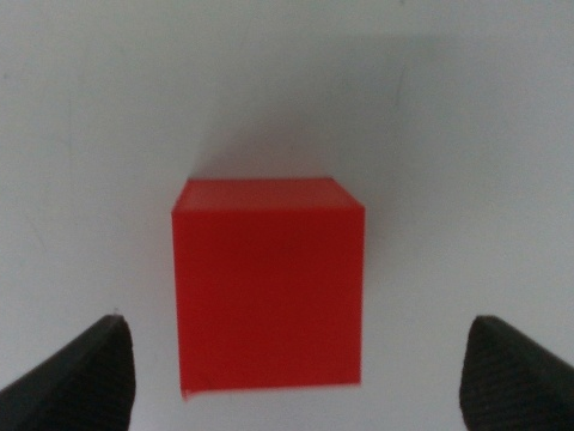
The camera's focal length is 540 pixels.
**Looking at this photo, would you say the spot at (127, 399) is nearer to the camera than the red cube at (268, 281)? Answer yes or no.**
yes

